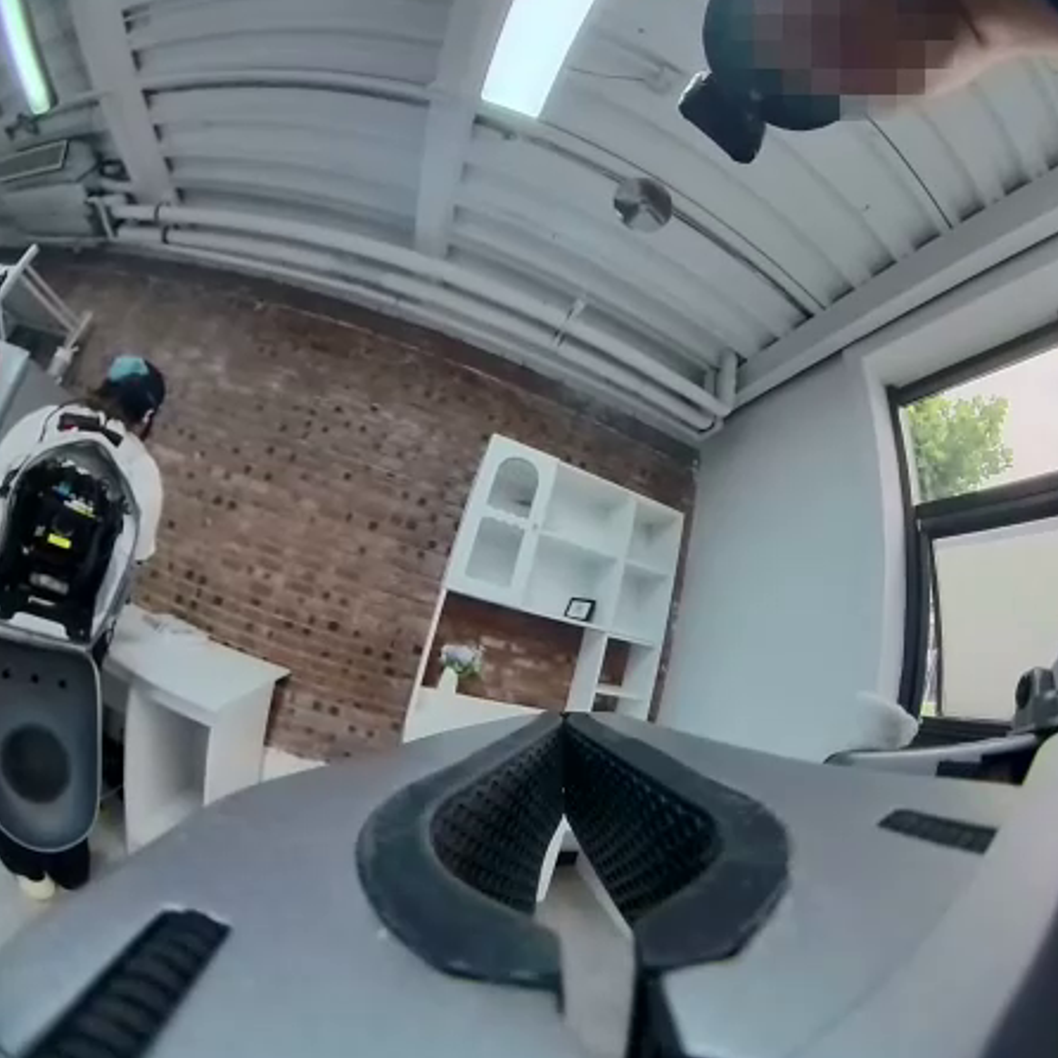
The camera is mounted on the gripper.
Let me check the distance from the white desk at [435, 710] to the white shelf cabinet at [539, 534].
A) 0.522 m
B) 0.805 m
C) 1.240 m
B

